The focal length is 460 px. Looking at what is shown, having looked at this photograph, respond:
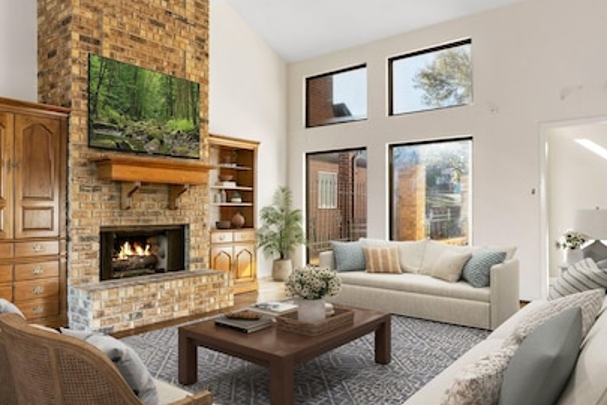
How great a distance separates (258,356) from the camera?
275 cm

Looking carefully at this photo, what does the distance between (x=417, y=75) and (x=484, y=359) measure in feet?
19.6

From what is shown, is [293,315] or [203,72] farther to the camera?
[203,72]

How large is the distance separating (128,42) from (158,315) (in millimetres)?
3086

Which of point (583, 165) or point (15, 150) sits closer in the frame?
point (15, 150)

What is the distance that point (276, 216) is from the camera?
25.6 ft

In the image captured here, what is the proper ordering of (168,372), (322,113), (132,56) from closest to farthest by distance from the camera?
(168,372), (132,56), (322,113)

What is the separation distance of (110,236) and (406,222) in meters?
4.35

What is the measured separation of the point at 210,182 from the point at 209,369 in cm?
386

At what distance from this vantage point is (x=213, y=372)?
3383mm

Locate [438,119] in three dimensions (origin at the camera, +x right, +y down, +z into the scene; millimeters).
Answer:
(1877, -1173, 6819)

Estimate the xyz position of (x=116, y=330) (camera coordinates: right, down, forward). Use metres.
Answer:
(-1.89, 1.29, 4.48)

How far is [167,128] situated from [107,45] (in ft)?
3.61

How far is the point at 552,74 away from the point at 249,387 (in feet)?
17.0

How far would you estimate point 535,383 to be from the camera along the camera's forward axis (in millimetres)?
1482

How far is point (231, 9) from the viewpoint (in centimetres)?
745

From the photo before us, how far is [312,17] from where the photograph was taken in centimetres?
719

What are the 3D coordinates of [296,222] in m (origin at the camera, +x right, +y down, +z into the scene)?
(-0.16, 0.35, 8.04)

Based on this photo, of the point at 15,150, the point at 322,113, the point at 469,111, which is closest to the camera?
the point at 15,150

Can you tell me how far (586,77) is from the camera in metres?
5.76

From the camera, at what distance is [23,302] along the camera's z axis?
425 cm

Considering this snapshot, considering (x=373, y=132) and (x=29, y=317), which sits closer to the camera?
(x=29, y=317)

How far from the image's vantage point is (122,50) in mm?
5068
